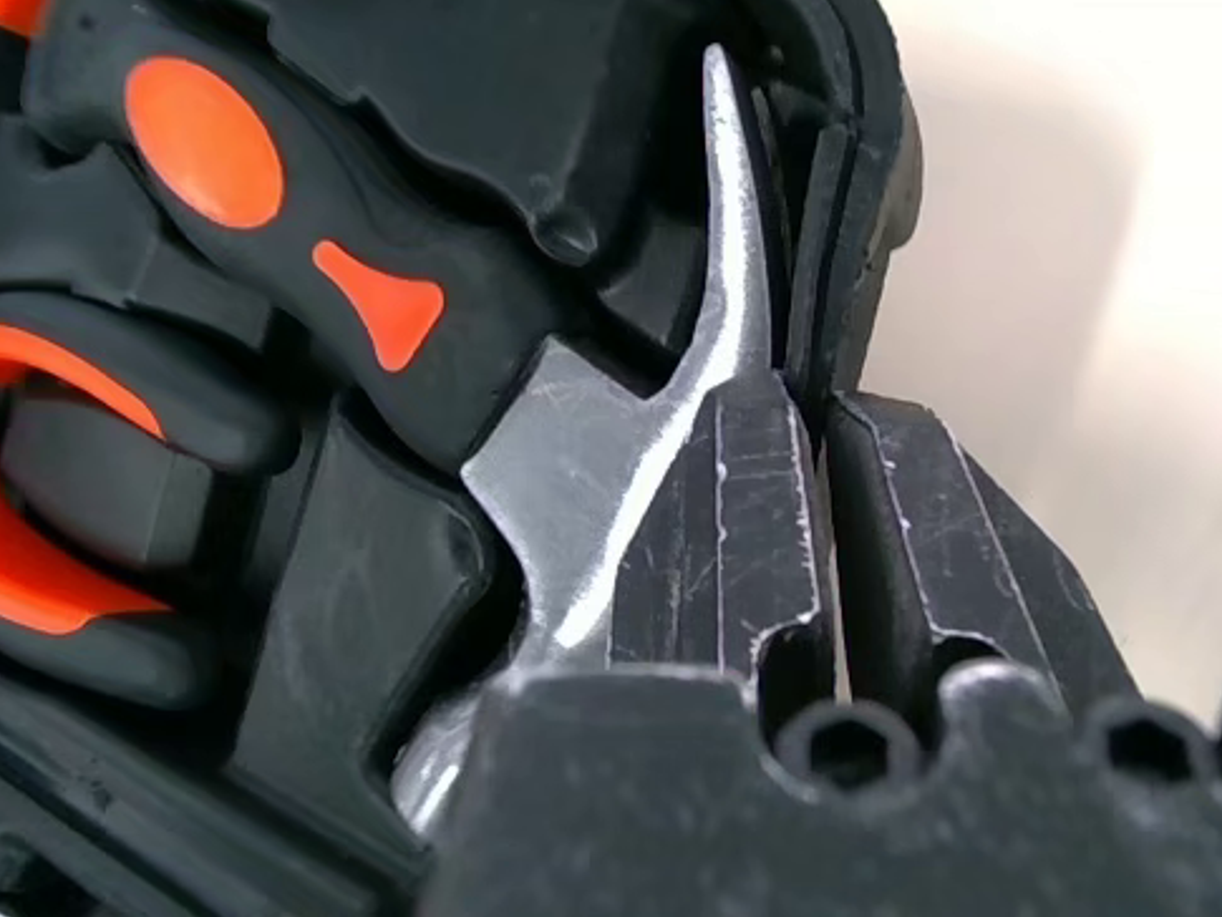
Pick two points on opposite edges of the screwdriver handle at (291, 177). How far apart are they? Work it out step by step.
Physical size: about 3.0 cm
Edge pixels: (218, 264), (342, 118)
Size in the image = sqrt((342 - 218)^2 + (264 - 118)^2) = 192 px
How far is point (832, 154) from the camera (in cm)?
10.6
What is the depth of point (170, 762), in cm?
14.2
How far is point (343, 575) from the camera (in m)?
0.134
